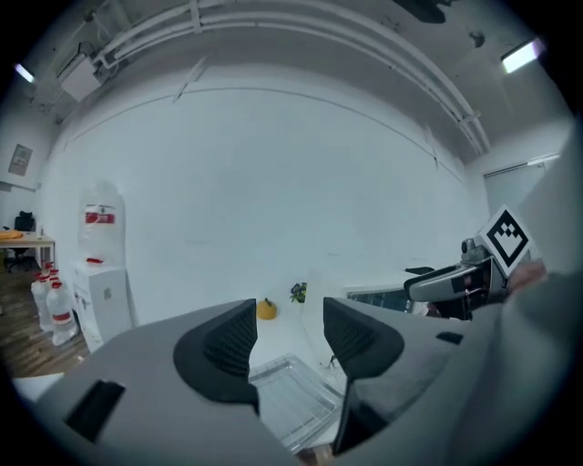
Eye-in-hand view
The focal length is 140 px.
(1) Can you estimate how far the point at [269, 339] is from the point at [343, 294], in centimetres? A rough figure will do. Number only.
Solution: 33
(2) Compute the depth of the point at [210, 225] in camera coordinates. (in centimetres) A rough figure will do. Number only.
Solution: 64
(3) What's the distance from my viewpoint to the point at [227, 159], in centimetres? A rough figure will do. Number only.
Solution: 67
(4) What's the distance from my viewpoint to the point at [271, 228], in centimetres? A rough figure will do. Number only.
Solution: 69
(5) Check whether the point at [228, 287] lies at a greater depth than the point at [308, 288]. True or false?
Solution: true
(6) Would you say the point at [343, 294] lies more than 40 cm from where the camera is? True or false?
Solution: false
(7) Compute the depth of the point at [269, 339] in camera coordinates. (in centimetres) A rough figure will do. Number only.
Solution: 42
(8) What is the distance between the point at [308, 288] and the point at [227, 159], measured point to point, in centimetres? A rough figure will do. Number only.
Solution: 76
